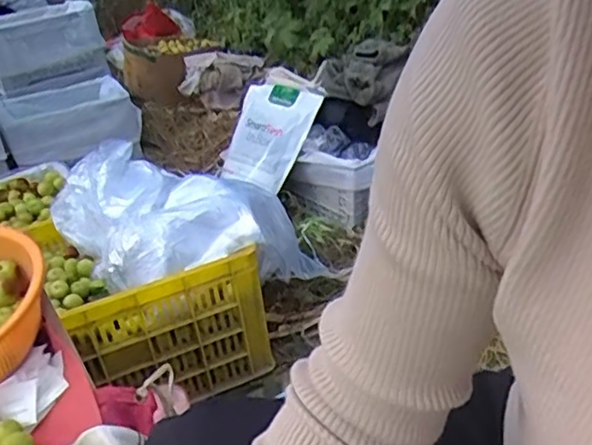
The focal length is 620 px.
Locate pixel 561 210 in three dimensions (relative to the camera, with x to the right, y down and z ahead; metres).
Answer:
(0.092, -0.004, 0.216)

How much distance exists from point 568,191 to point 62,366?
2.136ft

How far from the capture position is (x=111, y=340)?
105.2 centimetres

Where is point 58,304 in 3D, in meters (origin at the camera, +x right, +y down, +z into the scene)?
(-0.419, 0.144, 1.099)

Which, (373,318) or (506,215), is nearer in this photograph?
(506,215)

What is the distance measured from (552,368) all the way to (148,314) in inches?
34.85

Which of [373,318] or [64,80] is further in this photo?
[64,80]

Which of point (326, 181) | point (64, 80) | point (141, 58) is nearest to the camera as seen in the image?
point (326, 181)

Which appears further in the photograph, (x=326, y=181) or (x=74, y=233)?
(x=326, y=181)

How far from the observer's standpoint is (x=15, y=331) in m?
0.697

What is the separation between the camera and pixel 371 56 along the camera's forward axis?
5.800 ft

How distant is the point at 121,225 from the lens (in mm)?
1101

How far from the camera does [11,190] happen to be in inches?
63.36

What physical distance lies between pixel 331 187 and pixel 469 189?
4.976 feet

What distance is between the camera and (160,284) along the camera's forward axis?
1046mm

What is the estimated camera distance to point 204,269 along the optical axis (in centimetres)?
106.7

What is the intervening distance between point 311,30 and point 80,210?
1.435 meters

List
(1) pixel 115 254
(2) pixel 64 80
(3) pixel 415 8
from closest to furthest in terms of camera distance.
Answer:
1. (1) pixel 115 254
2. (3) pixel 415 8
3. (2) pixel 64 80

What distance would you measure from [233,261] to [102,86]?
56.86 inches

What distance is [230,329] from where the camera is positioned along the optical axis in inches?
45.02

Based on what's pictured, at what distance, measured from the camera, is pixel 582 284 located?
0.223m

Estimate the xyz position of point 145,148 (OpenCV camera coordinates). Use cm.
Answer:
(-55.0, -27.1, 228.0)

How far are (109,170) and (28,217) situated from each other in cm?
45.2
